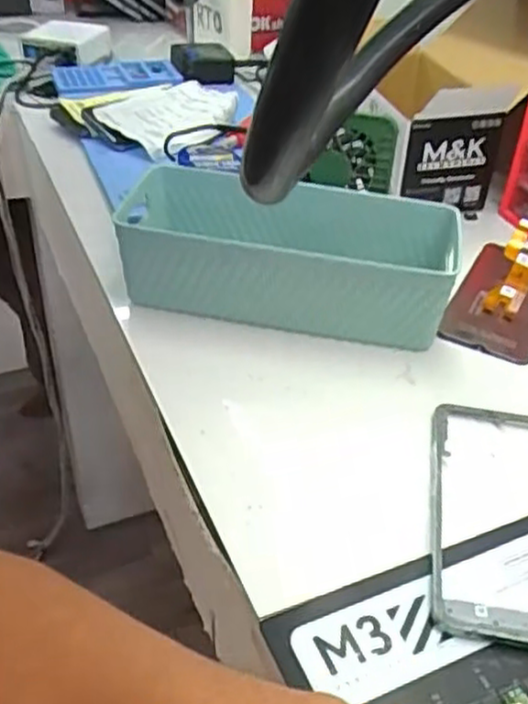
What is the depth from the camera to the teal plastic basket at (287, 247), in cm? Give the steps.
Edges: (113, 226), (456, 279)
Real size across the view ~ 26.1 cm
Apparent size = sqrt((456 - 113)**2 + (279 - 226)**2) = 347 px
Focal length ~ 720 px
Distance from the camera = focal length * real size / apparent size = 720 * 26.1 / 347 = 54.2 cm
